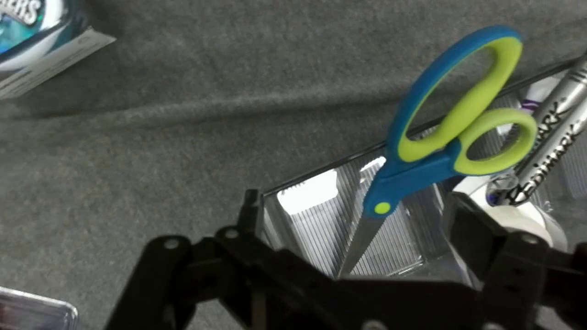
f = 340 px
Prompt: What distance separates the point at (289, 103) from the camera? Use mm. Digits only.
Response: 243

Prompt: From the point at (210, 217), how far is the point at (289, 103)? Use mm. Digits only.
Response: 104

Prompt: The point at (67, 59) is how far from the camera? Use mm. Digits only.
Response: 210

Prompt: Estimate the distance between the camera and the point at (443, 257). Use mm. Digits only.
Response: 270

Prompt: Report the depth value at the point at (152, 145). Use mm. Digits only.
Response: 242

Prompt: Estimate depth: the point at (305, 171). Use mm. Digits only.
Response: 255

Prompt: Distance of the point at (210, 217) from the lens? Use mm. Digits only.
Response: 256

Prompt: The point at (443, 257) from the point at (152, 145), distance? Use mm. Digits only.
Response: 240

